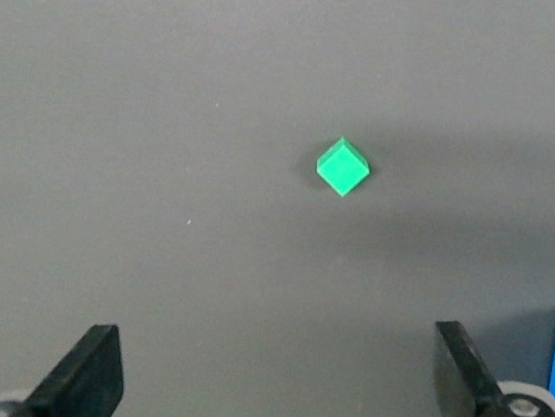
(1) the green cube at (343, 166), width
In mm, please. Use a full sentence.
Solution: The physical width of the green cube at (343, 166) comes out to 41 millimetres.
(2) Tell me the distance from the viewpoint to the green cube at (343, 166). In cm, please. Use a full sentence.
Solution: The depth of the green cube at (343, 166) is 49.7 centimetres.
